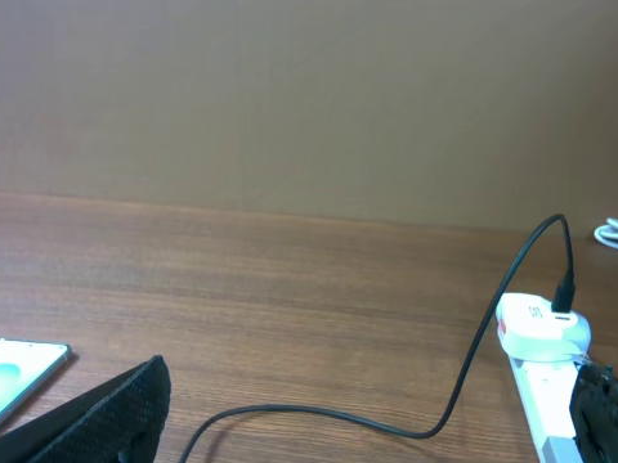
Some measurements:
1. Distance the end effector must still advance to come level with the phone? Answer in a sentence.
For the fingertips to be even with the phone, the arm must advance 17.7 centimetres.
2. Horizontal alignment with the phone requires moving which way, left or right? Answer in a sentence.
To grasp the phone, the jaws have to slide left.
